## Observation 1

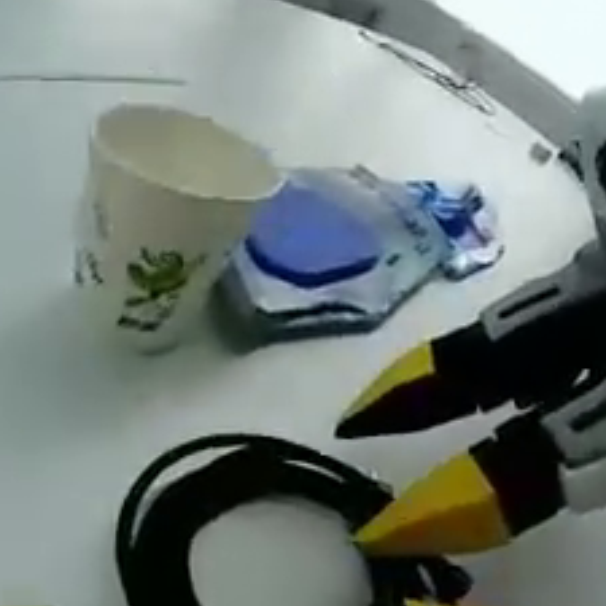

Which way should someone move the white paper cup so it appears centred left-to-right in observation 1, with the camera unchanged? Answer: right
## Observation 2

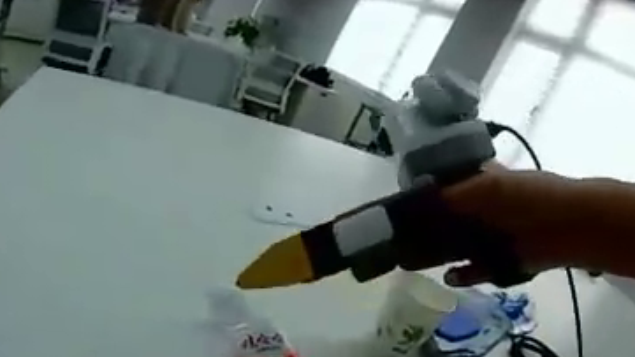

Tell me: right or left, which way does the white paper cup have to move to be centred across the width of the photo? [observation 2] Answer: left
